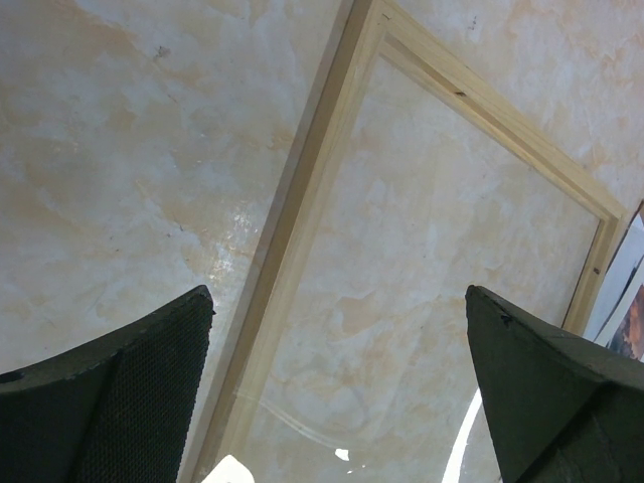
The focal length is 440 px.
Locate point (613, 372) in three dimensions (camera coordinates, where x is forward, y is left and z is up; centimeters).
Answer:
(7.4, -5.2, -2.3)

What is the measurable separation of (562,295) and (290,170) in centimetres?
36.8

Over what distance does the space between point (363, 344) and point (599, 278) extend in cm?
33.3

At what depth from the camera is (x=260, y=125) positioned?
0.214 m

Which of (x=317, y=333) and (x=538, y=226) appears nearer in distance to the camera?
(x=317, y=333)

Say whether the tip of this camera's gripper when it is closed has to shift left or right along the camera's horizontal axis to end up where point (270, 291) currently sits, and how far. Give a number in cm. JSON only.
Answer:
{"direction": "left", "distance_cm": 3.3}

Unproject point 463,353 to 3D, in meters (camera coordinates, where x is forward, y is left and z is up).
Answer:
(0.369, -0.122, -0.097)

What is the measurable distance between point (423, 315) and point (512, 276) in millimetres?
117

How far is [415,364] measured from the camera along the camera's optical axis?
0.333 m

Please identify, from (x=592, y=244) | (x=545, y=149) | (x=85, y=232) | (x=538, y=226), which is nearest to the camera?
(x=85, y=232)

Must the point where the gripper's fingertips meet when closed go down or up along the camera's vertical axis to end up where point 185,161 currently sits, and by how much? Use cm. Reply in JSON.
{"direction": "up", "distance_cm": 5.5}

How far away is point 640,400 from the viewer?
0.199 ft

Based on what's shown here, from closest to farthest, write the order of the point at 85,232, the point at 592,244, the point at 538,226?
the point at 85,232, the point at 538,226, the point at 592,244

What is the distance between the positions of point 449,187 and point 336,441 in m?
0.195

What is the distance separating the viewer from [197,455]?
0.238 m

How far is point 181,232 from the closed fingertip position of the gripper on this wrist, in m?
0.093

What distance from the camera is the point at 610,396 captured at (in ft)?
0.221

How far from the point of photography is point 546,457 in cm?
8.9

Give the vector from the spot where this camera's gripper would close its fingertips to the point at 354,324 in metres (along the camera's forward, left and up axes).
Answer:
(0.135, -0.016, -0.035)

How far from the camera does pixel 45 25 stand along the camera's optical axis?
158 millimetres

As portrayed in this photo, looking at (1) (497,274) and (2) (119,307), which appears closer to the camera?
(2) (119,307)

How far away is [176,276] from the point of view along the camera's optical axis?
208mm

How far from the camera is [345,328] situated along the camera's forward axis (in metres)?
0.281

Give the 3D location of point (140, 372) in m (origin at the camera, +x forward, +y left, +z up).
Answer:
(0.097, 0.040, -0.029)

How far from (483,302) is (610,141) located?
0.413 metres

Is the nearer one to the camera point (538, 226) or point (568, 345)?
point (568, 345)
